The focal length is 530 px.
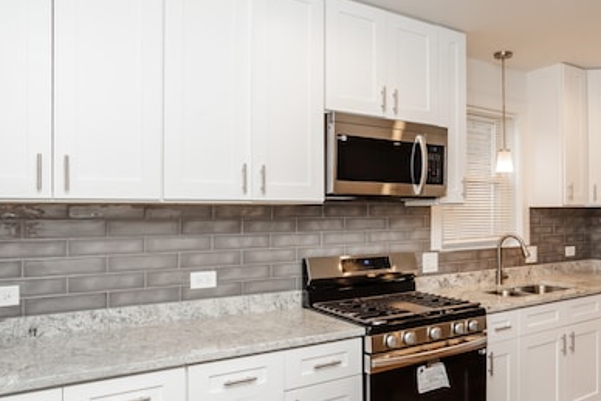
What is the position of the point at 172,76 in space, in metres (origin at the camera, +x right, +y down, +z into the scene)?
(-0.51, -0.50, 2.35)

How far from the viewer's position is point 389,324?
92.1 inches

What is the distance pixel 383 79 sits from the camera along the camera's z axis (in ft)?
9.28

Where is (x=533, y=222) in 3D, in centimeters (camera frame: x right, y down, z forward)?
(186, 17, 402)

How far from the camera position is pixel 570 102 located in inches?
148

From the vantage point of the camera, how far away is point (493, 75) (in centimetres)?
379

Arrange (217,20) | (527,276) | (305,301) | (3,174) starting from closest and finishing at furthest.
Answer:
(3,174), (217,20), (305,301), (527,276)

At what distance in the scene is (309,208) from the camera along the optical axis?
118 inches

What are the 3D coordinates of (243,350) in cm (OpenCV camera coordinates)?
(-21, 59, 206)

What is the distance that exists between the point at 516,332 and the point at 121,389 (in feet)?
6.98

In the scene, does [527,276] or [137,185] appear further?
[527,276]

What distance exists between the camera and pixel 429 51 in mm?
2996

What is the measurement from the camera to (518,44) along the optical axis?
3.35 m

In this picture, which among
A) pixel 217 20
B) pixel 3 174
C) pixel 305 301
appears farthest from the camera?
pixel 305 301

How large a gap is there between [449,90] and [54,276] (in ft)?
7.30

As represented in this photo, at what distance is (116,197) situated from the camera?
222cm

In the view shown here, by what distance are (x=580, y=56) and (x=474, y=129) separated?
34.3 inches

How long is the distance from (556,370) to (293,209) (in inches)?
76.3

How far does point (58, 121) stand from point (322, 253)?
4.75ft

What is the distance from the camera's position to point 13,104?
6.85 feet

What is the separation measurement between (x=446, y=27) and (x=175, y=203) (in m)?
1.84

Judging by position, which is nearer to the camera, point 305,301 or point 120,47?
point 120,47

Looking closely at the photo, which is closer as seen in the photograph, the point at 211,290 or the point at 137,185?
the point at 137,185
